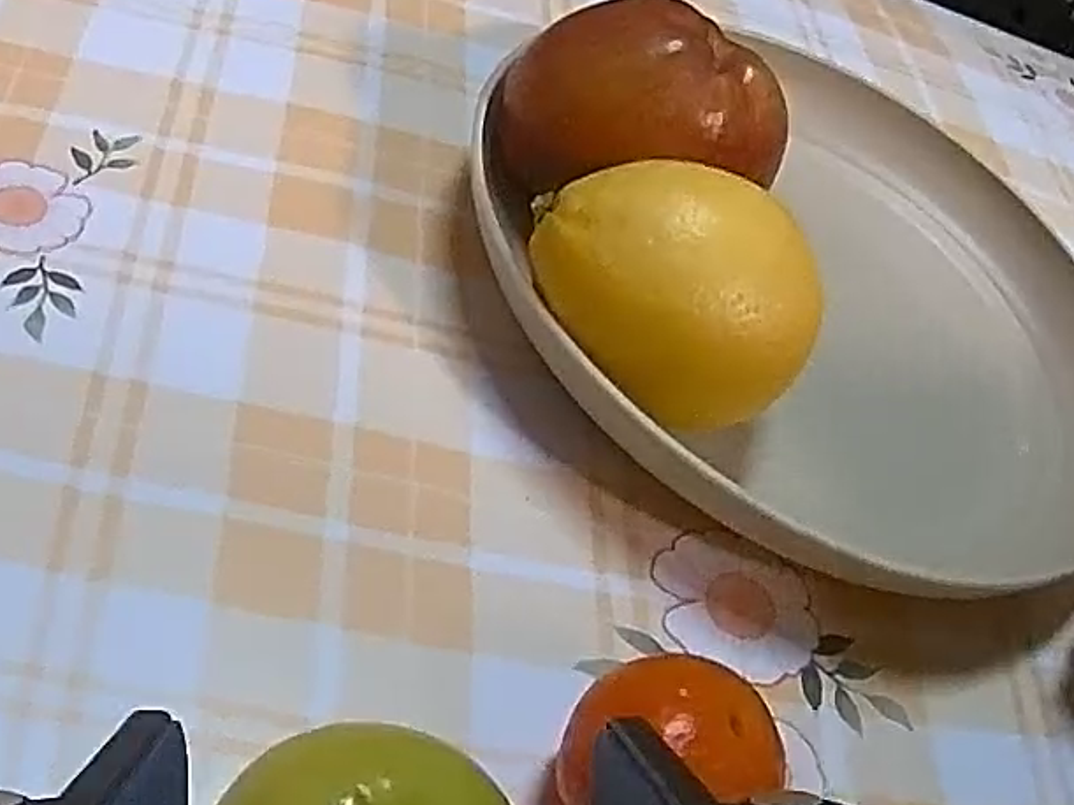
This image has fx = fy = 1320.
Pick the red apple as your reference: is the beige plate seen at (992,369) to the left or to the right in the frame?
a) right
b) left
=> a)
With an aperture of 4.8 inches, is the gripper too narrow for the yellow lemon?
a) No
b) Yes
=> a)
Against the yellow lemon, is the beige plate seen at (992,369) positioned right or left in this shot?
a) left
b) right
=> b)
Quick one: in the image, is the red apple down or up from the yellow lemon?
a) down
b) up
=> b)
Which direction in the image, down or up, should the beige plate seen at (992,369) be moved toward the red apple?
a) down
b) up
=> b)
